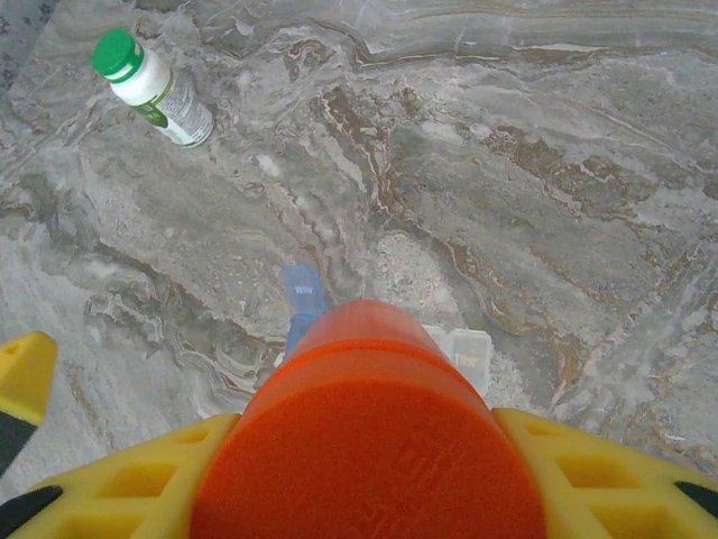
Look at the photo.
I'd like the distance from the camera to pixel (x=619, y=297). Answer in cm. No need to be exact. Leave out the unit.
28

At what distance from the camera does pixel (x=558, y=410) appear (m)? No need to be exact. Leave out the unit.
0.27

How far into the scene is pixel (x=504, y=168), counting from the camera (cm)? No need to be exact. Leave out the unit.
33

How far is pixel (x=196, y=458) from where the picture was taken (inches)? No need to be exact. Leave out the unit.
3

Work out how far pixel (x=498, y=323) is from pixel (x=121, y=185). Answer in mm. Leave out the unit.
395

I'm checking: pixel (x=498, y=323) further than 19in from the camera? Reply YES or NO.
NO

